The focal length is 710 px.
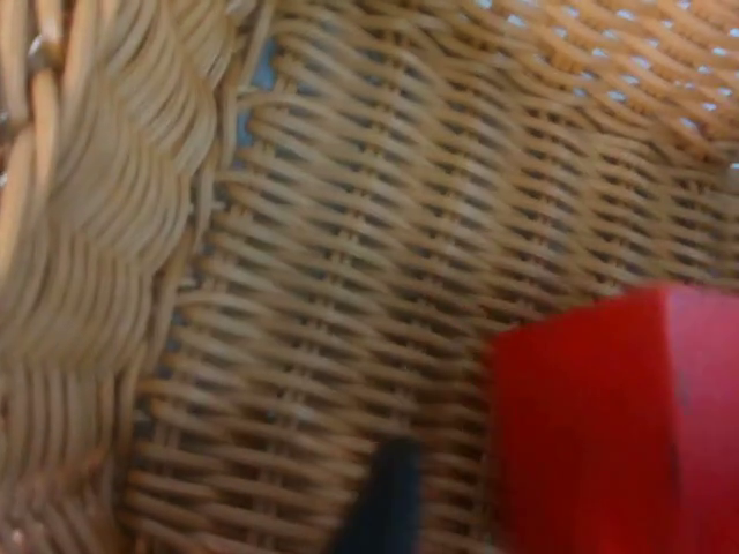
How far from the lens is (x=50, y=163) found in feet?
0.295

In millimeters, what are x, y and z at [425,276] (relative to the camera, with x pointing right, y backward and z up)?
(12, -165, 3)

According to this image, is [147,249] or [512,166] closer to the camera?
[147,249]

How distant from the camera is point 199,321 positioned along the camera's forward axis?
5.65 inches

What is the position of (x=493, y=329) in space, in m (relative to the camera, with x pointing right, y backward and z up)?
(0.028, -0.168, -0.009)

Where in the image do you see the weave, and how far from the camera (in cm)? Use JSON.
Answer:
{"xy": [381, 231], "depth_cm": 16.2}

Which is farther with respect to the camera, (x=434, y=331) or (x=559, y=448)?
(x=434, y=331)

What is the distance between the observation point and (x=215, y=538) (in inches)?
5.35

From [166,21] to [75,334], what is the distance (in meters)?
0.052

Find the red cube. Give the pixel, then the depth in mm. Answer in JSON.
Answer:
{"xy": [612, 417], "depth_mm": 133}

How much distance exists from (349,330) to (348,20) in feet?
0.238

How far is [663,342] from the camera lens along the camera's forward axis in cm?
12.5

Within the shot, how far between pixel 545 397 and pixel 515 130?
7.0cm

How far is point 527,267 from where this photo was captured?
17.3 cm

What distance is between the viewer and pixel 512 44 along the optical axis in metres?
0.173

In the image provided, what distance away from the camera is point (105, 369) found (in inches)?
4.92

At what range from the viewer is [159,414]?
0.449 feet

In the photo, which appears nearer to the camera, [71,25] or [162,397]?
[71,25]
